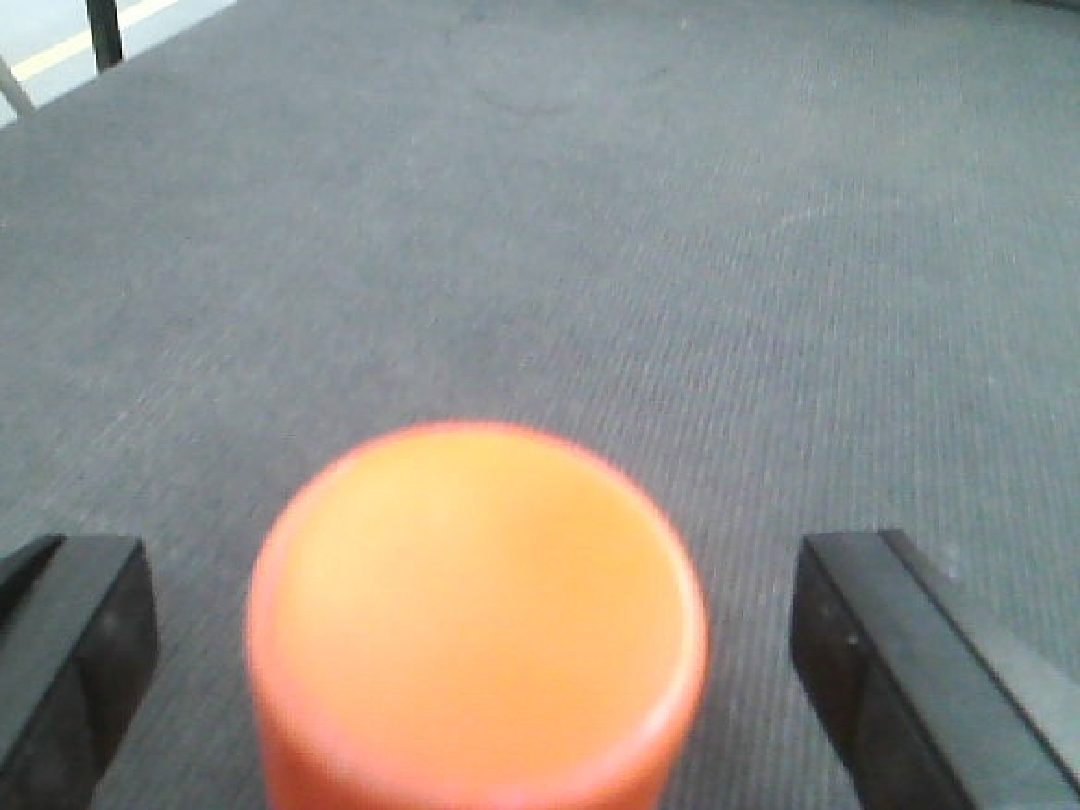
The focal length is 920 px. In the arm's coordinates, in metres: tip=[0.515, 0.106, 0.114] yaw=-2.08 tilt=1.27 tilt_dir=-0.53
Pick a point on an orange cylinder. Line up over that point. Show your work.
Orange cylinder: pixel (479, 601)
Spot straight below the gripper: (469, 558)
Gap right in the image ≈ -0.003 m
Gap up in the image ≈ -0.022 m
Image right, in the arm's axes = (cos(yaw), sin(yaw)) = (cos(-2.08), sin(-2.08)) = (-0.487, -0.873)
Image up, in the arm's axes = (-sin(yaw), cos(yaw)) = (0.873, -0.487)
Move = gap right · image right + gap up · image up = -0.003 · (-0.487, -0.873) + (-0.022) · (0.873, -0.487) = (-0.018, 0.013) m
Goal = tip + move = (0.515, 0.106) + (-0.018, 0.013) = (0.497, 0.119) m
Length of the move = √((-0.018)² + 0.013²) = 0.022 m
Lined up before moving (within 0.02 m)? 0.022 ≥ 0.02, so no
